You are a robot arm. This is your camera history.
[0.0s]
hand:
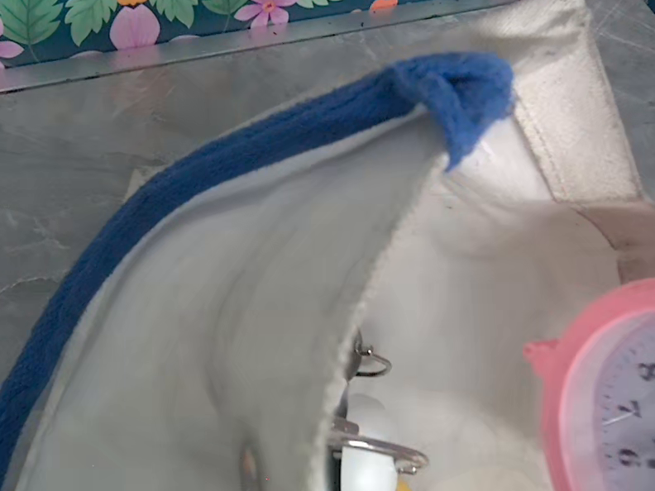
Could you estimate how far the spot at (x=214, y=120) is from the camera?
43.8 cm.
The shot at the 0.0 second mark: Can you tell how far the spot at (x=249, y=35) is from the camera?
48.7 cm.
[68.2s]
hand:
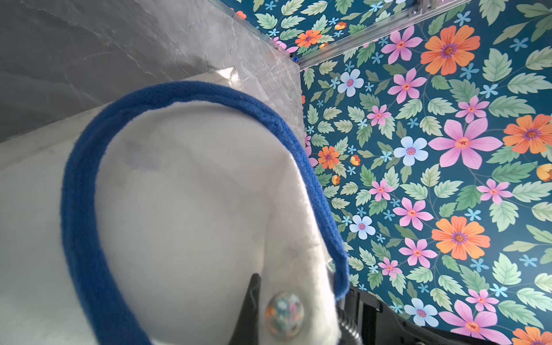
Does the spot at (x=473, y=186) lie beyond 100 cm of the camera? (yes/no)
No.
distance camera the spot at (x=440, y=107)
57.0 cm.
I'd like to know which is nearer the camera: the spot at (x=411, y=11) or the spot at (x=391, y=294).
The spot at (x=411, y=11).
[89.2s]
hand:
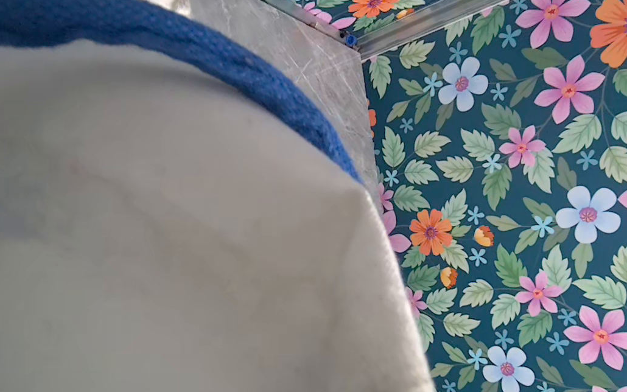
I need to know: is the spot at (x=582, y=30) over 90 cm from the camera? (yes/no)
No.
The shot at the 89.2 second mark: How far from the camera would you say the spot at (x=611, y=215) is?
63.1 cm.
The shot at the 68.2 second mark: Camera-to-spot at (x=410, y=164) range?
63.0 cm.
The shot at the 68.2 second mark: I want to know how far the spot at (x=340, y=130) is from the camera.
75.6 cm.
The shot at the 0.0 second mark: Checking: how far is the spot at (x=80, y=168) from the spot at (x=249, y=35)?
19.4 cm.
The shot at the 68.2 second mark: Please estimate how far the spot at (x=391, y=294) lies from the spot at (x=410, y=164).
45.1 cm.
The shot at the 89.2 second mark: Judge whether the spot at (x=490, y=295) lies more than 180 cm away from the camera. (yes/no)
No.
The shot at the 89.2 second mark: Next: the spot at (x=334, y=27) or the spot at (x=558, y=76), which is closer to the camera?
The spot at (x=558, y=76).
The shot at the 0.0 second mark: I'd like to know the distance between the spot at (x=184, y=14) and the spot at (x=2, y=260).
24.4 cm.
